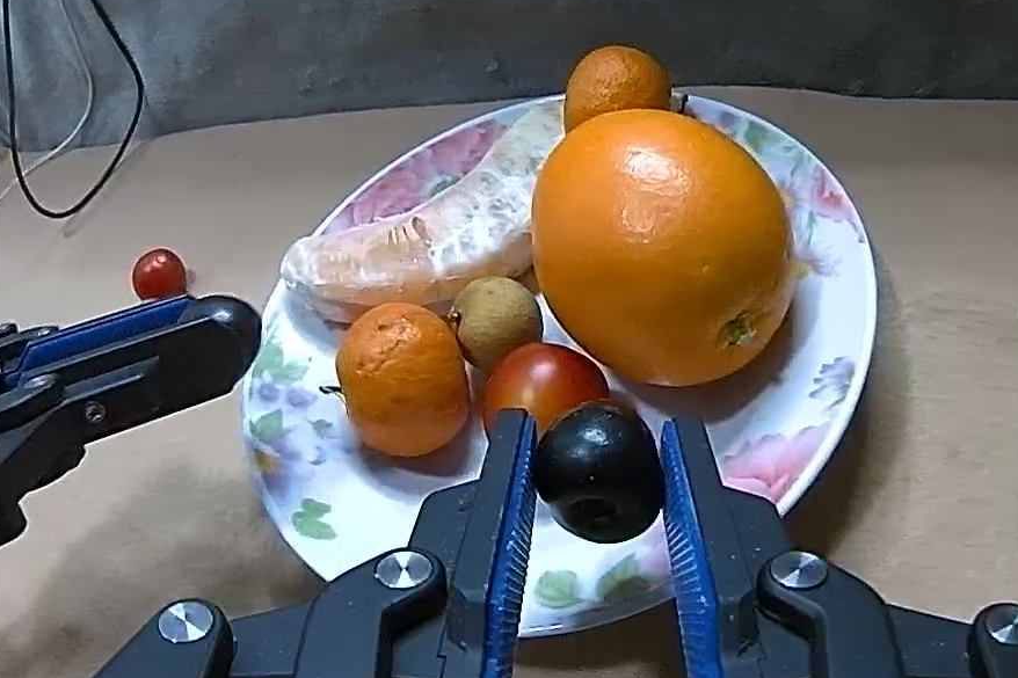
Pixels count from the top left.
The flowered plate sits seventeen centimetres from the camera.
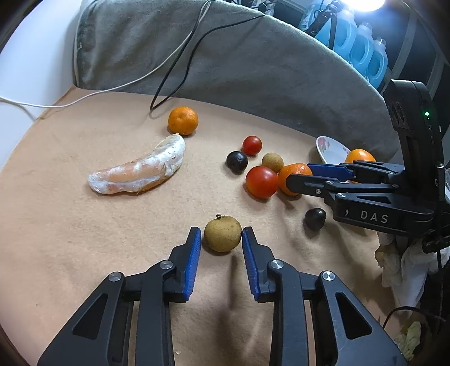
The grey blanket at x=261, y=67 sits twenty-three centimetres from the camera.
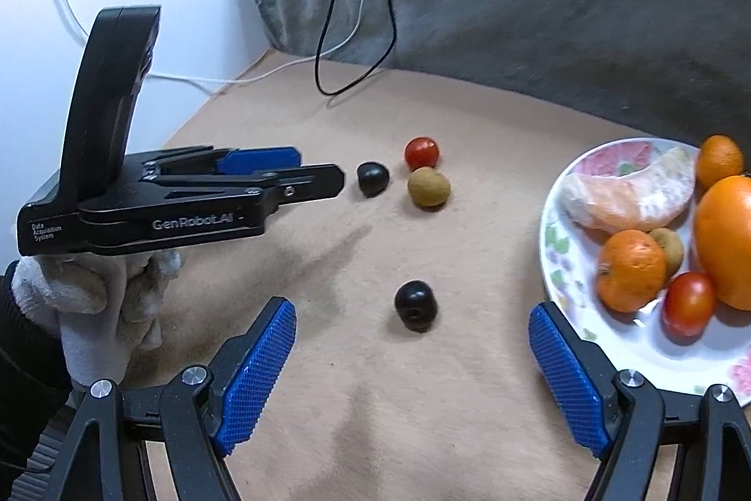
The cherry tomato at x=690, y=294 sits thirteen centimetres from the camera.
